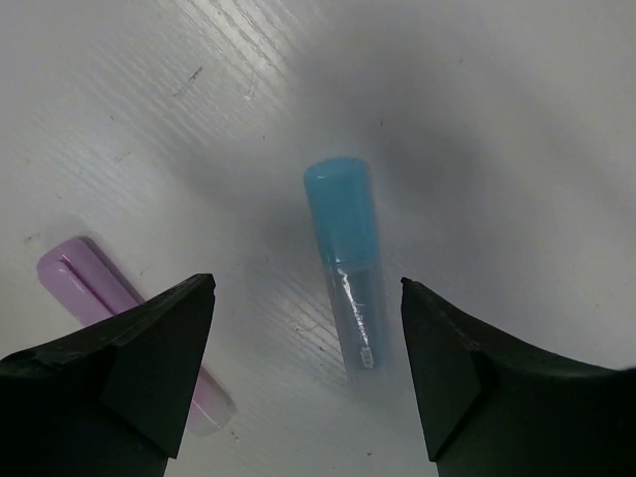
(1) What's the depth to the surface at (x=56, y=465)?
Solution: 68 mm
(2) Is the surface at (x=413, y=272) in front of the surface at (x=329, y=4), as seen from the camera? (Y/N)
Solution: N
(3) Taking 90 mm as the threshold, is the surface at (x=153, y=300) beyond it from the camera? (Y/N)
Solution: Y
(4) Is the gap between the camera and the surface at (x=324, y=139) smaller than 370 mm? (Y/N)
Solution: Y
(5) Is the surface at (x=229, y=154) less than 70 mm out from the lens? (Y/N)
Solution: N
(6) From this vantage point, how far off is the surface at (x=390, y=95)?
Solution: 160 mm
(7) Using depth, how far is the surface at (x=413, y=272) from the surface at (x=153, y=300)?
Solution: 117 mm
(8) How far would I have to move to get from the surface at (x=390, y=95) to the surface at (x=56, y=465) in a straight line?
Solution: 151 mm
